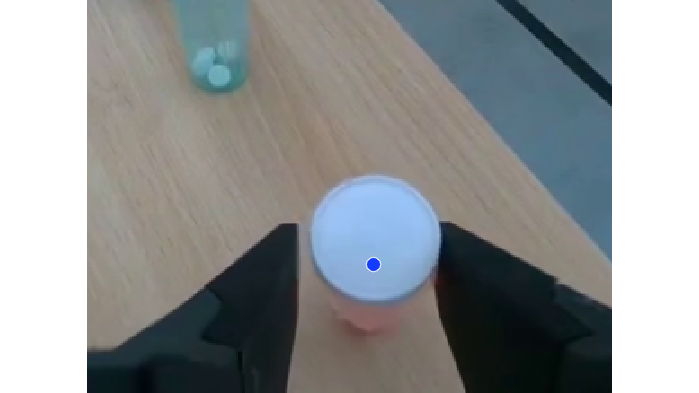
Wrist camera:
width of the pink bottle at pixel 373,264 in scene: 2.6 centimeters.
